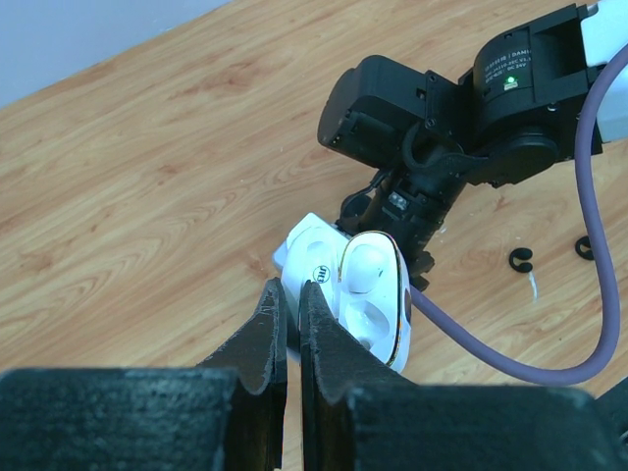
camera to pixel 27,310 distance pls -> Approximately 46.0cm.
is the camera less than 10cm away from pixel 433,92 -> no
Which is closer to where the photo was taken from, pixel 238,277 or pixel 212,84? -> The nearer one is pixel 238,277.
